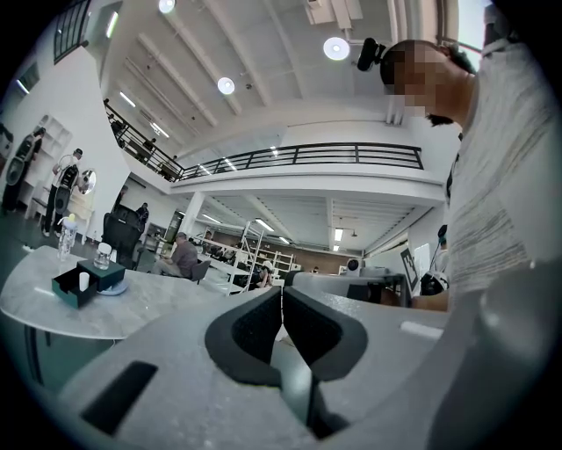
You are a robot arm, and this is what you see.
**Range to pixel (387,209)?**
It's roughly 103.1 in from the lens.

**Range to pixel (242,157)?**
It's roughly 148.5 in from the lens.

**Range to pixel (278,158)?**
It's roughly 126.5 in from the lens.

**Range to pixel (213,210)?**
It's roughly 205.6 in from the lens.

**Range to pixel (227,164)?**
It's roughly 157.3 in from the lens.

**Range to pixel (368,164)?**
It's roughly 78.1 in from the lens.

